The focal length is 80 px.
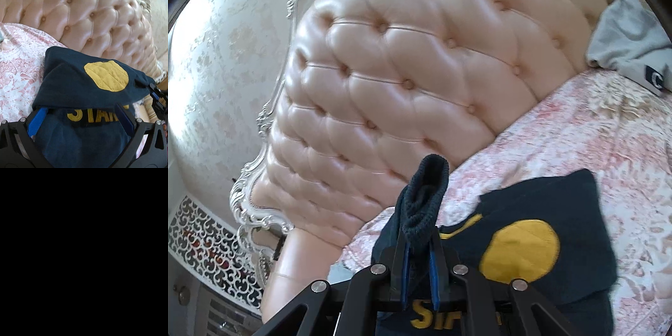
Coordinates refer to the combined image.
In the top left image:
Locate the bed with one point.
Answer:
(9, 77)

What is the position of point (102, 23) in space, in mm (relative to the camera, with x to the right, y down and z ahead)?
(94, -305, 309)

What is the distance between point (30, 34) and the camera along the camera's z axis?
19.8 cm

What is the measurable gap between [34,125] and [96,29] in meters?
0.435

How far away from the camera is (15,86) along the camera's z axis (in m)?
0.101

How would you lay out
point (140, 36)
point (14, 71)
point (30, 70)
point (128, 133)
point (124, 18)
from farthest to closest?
point (140, 36) → point (124, 18) → point (30, 70) → point (14, 71) → point (128, 133)

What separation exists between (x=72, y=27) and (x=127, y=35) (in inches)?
13.06

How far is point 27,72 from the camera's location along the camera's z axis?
0.134 meters

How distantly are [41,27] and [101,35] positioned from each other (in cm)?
31.1

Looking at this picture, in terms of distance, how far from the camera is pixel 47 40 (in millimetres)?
244

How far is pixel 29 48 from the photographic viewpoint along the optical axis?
0.166 meters

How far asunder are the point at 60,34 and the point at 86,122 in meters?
0.386

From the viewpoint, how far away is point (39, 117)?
7.9cm

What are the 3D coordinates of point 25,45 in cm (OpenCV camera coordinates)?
(-16.5, -10.8, 16.0)

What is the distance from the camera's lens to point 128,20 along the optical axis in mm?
305

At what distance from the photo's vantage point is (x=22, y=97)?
10.5 cm

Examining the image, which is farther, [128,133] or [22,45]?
[22,45]
